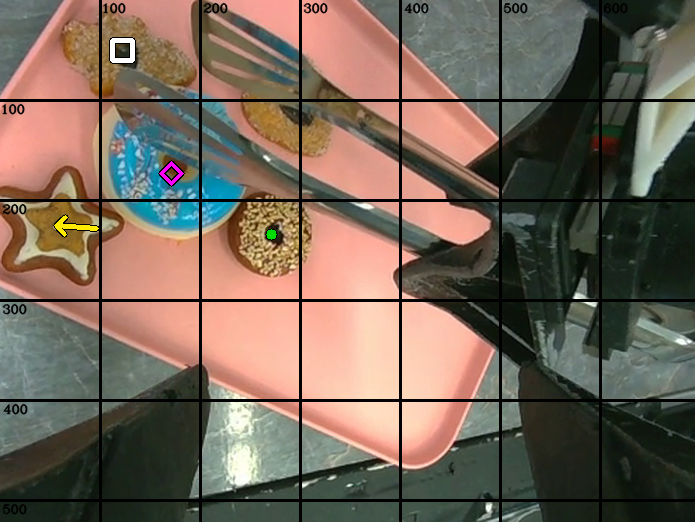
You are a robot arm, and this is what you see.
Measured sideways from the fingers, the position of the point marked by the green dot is 48 mm left.
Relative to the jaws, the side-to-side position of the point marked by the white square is 109 mm left.
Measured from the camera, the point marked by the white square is 248 mm away.
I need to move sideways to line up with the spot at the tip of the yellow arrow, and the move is 132 mm left.
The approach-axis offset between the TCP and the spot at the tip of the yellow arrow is 98 mm.
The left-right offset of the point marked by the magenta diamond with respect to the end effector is 86 mm left.
